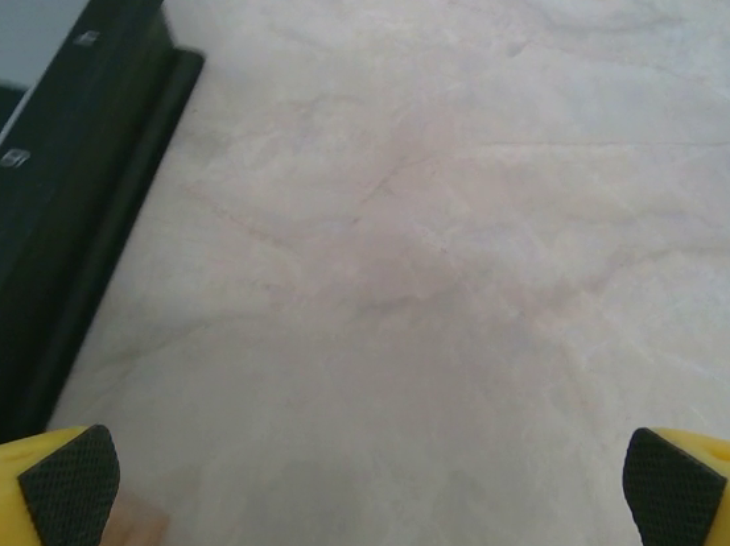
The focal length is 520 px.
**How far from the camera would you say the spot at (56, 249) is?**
The camera is 12.6cm from the spot at (56, 249).

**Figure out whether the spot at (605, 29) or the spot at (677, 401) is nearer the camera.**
The spot at (677, 401) is nearer the lens.

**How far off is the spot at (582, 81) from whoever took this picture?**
That's 20.4cm.

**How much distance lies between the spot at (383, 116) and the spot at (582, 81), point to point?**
Estimated: 8.5cm.

